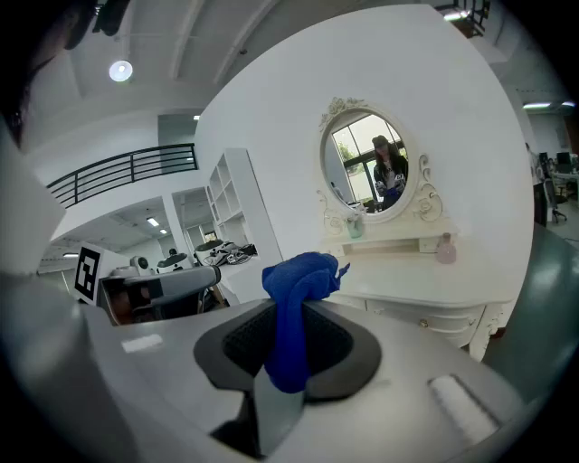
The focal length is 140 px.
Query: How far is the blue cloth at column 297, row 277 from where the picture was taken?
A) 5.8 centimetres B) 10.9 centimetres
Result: B)
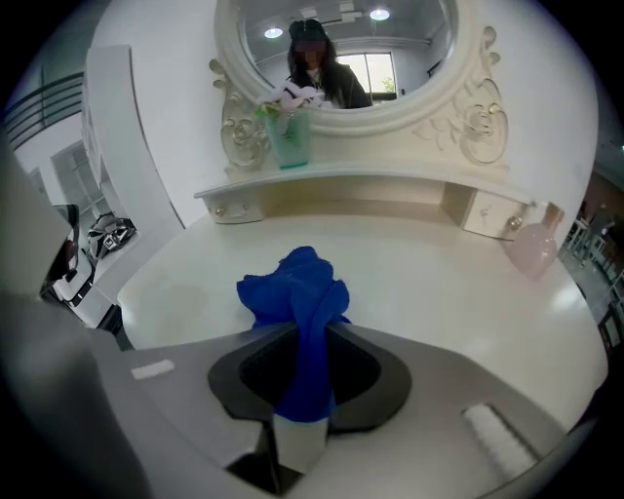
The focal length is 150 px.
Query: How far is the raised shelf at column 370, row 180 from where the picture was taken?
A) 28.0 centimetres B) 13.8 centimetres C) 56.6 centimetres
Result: A)
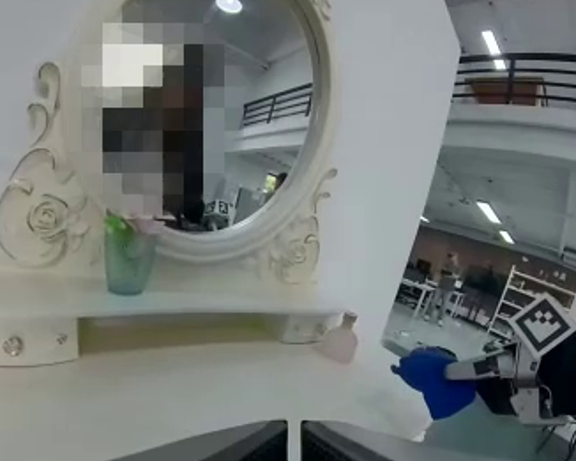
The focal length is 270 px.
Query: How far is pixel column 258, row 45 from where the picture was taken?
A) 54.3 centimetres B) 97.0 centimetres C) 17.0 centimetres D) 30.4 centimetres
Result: A)
